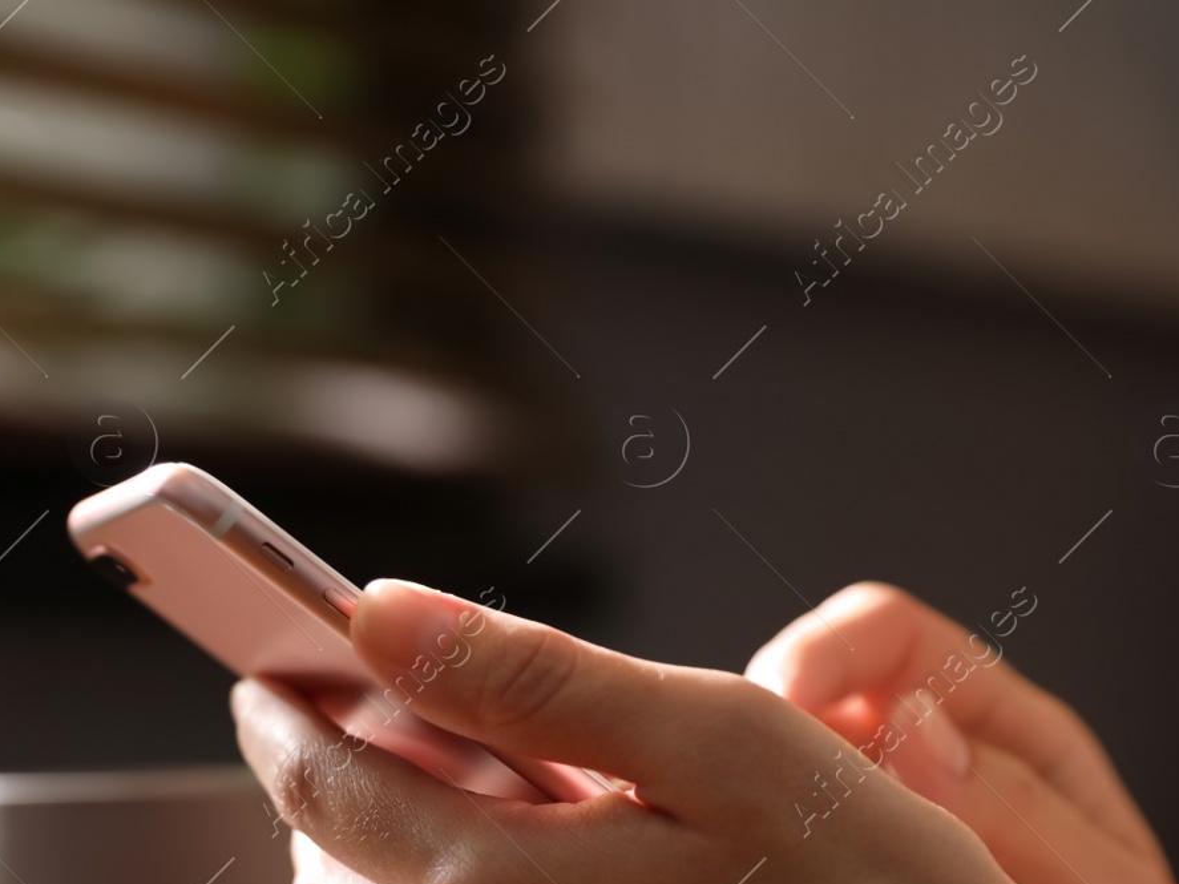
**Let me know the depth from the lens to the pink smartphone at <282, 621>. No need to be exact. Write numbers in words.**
Forty-five centimetres.

